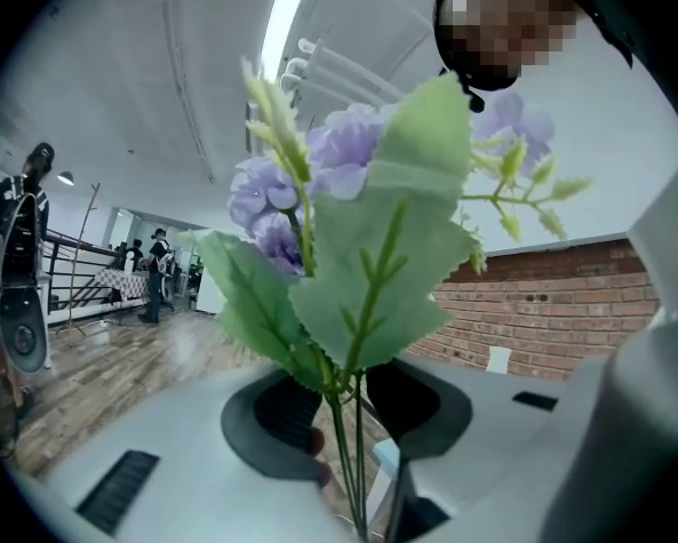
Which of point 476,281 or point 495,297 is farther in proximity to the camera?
point 476,281

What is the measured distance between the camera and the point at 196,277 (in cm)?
356.0

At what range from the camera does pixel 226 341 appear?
8.064 ft

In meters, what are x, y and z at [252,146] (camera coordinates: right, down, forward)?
(-1.181, -1.665, 1.869)

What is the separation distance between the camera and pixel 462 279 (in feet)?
3.150

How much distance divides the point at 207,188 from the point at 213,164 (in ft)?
2.366

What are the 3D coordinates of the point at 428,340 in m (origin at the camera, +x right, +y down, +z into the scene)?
(0.628, 0.492, 1.096)

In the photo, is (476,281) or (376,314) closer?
(376,314)

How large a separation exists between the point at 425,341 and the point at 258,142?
9.198 ft

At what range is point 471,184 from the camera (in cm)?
83.6

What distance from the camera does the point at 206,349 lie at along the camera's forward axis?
1.964 m

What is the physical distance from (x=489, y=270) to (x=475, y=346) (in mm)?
454

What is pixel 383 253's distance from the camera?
62mm

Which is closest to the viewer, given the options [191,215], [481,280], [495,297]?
[495,297]

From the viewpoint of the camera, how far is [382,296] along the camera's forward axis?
2.62 inches

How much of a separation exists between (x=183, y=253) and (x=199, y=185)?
5.555 ft

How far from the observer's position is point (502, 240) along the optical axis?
662 millimetres

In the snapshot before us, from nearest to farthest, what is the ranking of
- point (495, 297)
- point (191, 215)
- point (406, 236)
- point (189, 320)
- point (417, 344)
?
point (406, 236) → point (495, 297) → point (417, 344) → point (189, 320) → point (191, 215)

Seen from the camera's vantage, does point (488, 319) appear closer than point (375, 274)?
No

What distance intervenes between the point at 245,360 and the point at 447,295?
8.013ft

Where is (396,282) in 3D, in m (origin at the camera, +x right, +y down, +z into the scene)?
(0.022, 0.005, 0.065)

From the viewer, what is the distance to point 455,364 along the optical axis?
0.868m

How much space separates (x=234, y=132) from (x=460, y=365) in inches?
158.72
